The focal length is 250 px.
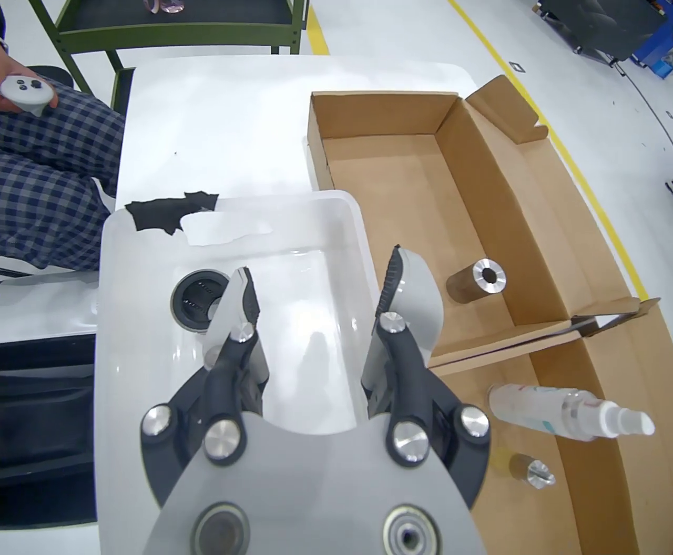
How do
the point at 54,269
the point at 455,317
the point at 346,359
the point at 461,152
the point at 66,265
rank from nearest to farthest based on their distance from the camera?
the point at 346,359
the point at 455,317
the point at 461,152
the point at 66,265
the point at 54,269

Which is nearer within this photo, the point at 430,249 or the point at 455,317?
the point at 455,317

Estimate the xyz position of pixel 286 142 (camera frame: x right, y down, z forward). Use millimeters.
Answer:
(-55, -177, 354)

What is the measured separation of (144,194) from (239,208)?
0.599 ft

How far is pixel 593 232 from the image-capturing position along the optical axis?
0.382 meters

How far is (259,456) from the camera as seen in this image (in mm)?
55

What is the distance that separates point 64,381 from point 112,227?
1.780 ft

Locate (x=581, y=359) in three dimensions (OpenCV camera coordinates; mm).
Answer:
(262, 95, 233)

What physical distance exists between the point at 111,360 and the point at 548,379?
41.8 cm

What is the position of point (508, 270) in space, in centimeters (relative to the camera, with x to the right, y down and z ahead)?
(22.6, 0.5, 29.9)

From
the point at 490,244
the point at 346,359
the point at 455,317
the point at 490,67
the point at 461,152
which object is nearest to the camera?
the point at 346,359

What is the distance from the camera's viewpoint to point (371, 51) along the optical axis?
1.474 meters

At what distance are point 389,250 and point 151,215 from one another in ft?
0.807

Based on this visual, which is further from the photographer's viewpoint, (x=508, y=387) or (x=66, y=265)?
(x=66, y=265)

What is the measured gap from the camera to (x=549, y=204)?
15.99 inches

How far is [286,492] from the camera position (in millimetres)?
49

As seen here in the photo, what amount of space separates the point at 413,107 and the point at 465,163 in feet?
0.347

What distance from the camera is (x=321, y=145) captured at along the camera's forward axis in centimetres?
27.7

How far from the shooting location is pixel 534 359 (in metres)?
0.281

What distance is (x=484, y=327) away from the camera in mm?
293

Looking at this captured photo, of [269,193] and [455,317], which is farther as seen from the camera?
[269,193]

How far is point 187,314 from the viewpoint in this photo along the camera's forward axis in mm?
201

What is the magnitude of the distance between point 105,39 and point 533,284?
1.055 meters
